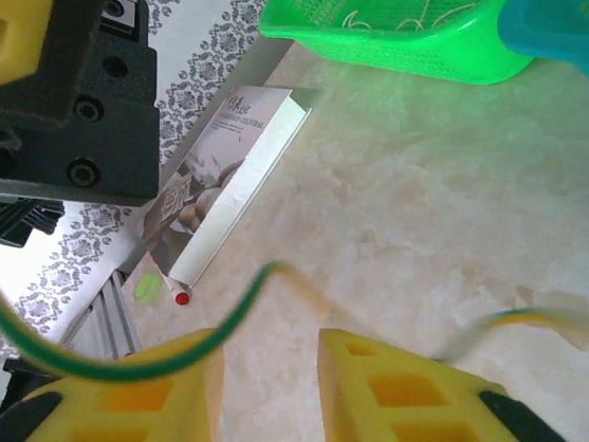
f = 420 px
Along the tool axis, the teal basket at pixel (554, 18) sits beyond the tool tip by 17.7 centimetres.
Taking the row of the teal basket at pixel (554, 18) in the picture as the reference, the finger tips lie below it.
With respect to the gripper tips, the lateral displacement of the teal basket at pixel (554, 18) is 15.8 centimetres right.
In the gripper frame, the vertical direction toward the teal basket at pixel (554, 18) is up.
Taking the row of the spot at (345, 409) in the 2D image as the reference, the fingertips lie above it.
